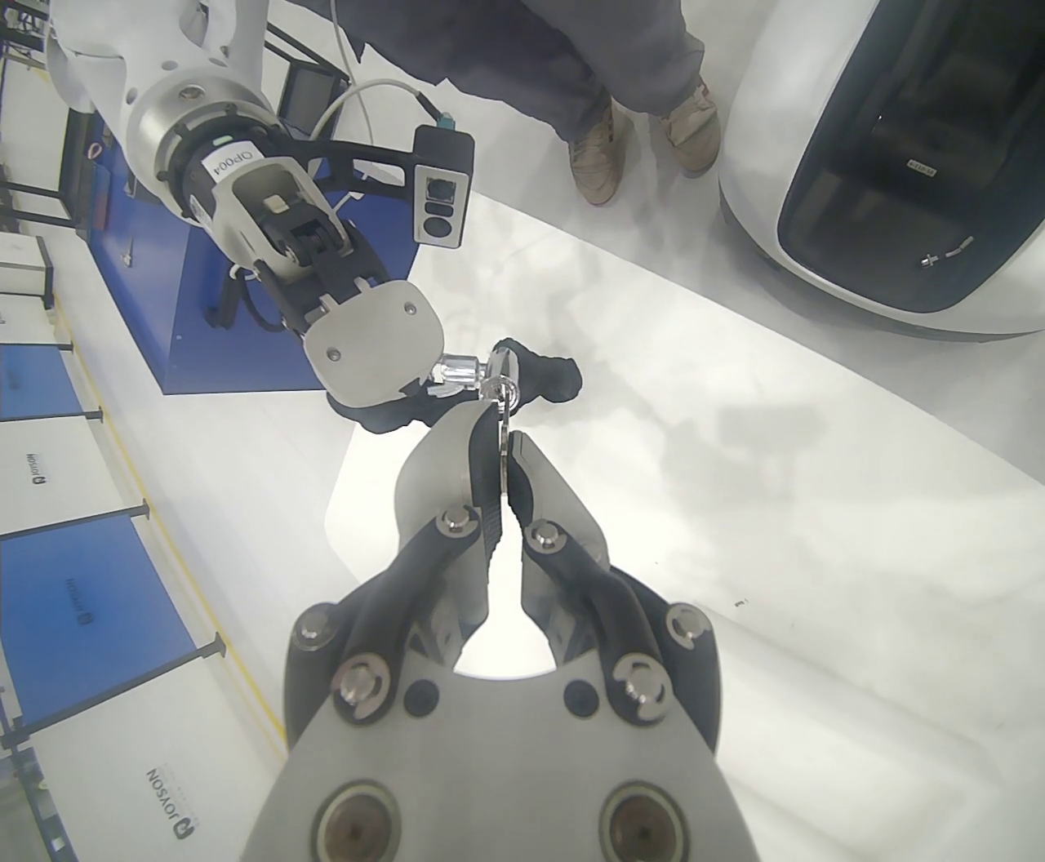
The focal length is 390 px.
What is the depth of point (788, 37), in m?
0.493
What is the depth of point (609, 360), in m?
0.388
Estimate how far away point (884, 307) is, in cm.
54.6
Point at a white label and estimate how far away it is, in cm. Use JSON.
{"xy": [237, 153], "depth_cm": 17.2}
